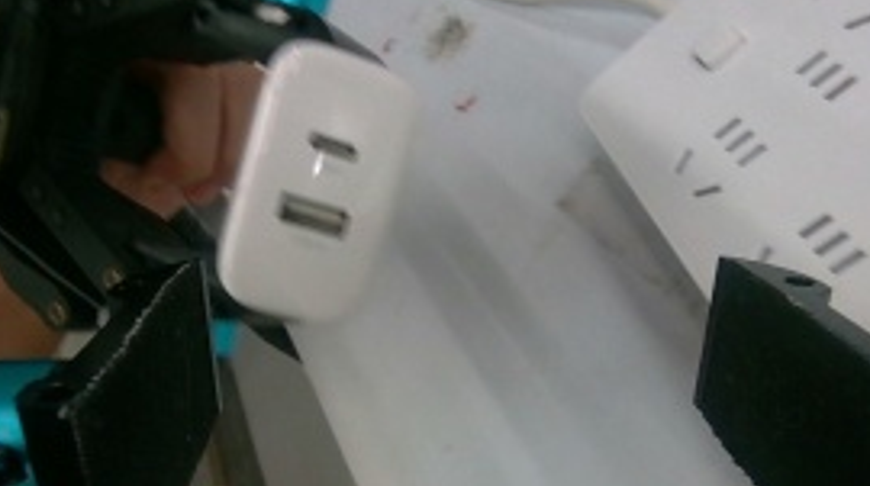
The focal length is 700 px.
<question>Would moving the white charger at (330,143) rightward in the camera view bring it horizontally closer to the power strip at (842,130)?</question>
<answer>yes</answer>
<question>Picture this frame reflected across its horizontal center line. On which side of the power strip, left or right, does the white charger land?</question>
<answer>left</answer>
